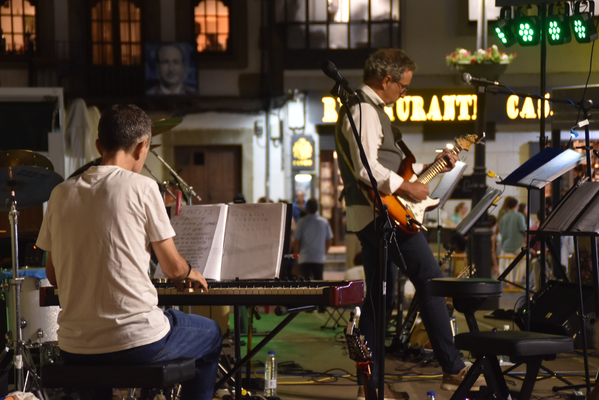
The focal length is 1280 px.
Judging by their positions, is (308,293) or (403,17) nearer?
(308,293)

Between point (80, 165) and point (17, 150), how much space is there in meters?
8.00

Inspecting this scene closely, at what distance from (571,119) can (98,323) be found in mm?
10201

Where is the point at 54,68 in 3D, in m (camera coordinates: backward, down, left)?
(-26.36, -2.71, 5.05)

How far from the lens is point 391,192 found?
22.4 feet

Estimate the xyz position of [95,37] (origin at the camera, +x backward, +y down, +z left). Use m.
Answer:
(-26.95, -3.43, 4.30)

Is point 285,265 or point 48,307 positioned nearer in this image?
point 285,265

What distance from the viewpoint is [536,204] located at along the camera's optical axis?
77.5ft

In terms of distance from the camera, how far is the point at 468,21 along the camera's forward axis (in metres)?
25.3

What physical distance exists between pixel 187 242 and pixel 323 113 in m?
19.6

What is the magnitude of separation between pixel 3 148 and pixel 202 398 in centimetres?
794

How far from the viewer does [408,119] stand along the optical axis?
23.9m

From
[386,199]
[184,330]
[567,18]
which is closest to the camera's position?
[184,330]

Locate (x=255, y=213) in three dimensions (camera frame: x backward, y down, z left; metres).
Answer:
(-5.86, 0.06, 0.20)

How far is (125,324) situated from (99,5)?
23.6 metres

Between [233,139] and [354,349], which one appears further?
[233,139]

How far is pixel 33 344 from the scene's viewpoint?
7.78 meters

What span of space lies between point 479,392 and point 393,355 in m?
4.61

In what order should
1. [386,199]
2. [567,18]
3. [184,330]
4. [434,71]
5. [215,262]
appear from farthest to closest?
1. [434,71]
2. [567,18]
3. [386,199]
4. [215,262]
5. [184,330]

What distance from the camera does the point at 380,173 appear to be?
6.72 m

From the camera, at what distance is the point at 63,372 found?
4.43 metres

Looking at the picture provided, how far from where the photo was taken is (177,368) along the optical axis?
4488 millimetres

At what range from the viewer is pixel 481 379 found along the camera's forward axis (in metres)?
7.55
